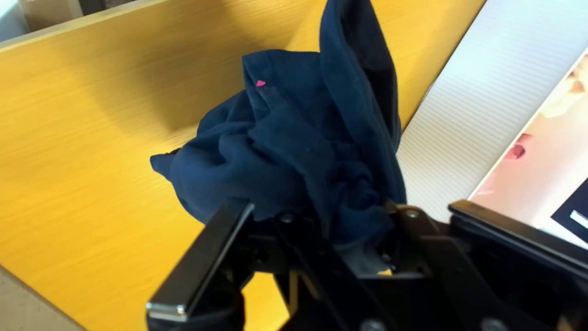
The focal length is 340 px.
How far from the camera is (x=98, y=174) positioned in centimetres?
39.1

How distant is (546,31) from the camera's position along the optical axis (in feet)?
1.319

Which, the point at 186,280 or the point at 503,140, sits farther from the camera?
the point at 503,140

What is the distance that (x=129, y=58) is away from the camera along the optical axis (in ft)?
1.104

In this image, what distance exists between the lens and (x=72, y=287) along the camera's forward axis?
1.522 feet

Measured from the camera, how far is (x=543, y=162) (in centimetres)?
62.3

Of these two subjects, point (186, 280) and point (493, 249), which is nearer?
point (186, 280)

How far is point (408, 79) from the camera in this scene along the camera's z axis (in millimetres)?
496

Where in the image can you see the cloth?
(294, 135)

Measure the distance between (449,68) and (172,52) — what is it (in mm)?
390

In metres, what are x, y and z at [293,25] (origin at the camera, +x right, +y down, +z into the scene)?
(-0.002, -0.161, 0.384)

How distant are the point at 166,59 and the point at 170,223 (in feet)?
0.748

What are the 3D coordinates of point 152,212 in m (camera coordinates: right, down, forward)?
(-0.190, 0.061, 0.449)

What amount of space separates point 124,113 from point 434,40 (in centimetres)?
41.5

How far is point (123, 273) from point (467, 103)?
0.545m

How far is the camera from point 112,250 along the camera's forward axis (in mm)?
455

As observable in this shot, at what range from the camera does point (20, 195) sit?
0.370 metres

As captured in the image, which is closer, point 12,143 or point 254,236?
point 254,236
